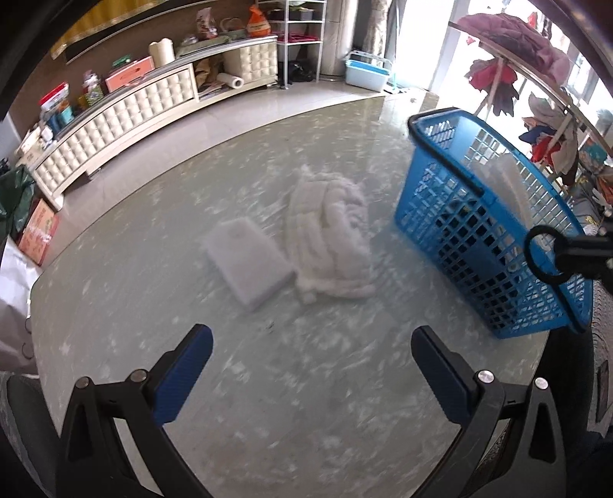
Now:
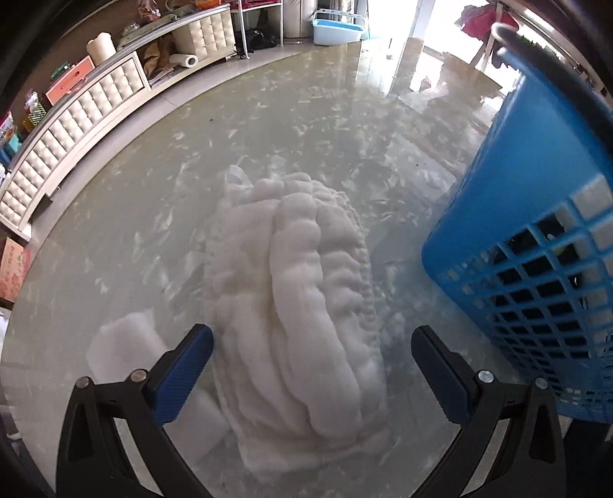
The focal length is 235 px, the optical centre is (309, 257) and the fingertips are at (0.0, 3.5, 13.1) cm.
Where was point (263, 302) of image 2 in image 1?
[319, 214]
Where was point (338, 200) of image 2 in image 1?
[355, 187]
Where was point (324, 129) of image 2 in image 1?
[349, 155]
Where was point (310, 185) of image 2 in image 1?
[342, 179]
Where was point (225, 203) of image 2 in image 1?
[301, 180]
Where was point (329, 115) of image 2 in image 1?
[353, 148]
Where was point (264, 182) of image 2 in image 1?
[321, 174]
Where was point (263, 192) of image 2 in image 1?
[320, 178]
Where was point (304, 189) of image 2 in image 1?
[340, 179]
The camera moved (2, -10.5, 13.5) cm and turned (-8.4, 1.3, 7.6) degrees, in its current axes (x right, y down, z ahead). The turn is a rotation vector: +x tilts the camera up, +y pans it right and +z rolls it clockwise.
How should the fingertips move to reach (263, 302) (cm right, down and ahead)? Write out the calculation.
In image 1: (319, 214)
Lens distortion: small
Corrected for the turn = (319, 214) rotated by (8.4, -1.3, -7.6) degrees = (306, 177)
Disparity in y = 177 - 302 = -125 px
Pixels from centre = 177 - 257 = -80 px
Depth = (focal length * move down - pixels from centre * move ahead) / disparity = (235 * (-10.5) - (-80) * 13.5) / (-125) = (-2467.5 - (-1080)) / (-125) = -1387.5 / (-125) = 11.1 cm
Right of the camera = (x - centre x) * depth / focal length = (263 - 309) * 11.1 / 235 = -2.2 cm
Down from the camera = (y - centre y) * depth / focal length = (302 - 257) * 11.1 / 235 = 2.1 cm
From the fingertips = (right, down, depth) - fingertips = (-2.2, 2.1, 11.1) - (0.0, 3.5, 13.1) = (-2.2, -1.4, -2.0) cm
Would the fingertips close on that exact spot? maybe
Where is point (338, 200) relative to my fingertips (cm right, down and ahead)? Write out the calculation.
In image 1: (355, 187)
Lens distortion: too large to triangulate
Depth by eye ≈ 14.3 cm
Right of the camera = (x - centre x) * depth / focal length = (338 - 309) * 14.3 / 235 = 1.8 cm
Down from the camera = (y - centre y) * depth / focal length = (200 - 257) * 14.3 / 235 = -3.5 cm
From the fingertips = (right, down, depth) - fingertips = (1.8, -3.5, 14.3) - (0.0, 3.5, 13.1) = (1.8, -7.0, 1.2) cm
Would the fingertips close on that exact spot? no
